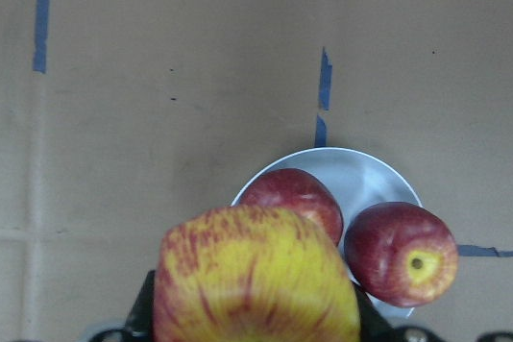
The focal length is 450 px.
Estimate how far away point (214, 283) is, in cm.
11.6
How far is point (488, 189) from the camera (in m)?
0.40
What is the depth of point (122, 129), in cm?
36.6
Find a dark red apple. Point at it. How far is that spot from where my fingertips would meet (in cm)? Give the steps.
Where the fingertips would meet: at (244, 292), depth ≈ 16.0 cm
Dark red apple: at (291, 188), depth ≈ 31.6 cm
Ahead = object depth - fingertip depth = 31.6 - 16.0 = 15.6 cm
Right of the fingertips ≈ 4.5 cm
Down from the fingertips ≈ -1.8 cm
Total distance = √(ahead² + right² + down²) = √(15.6² + 4.5² + (-1.8)²) = 16.3 cm
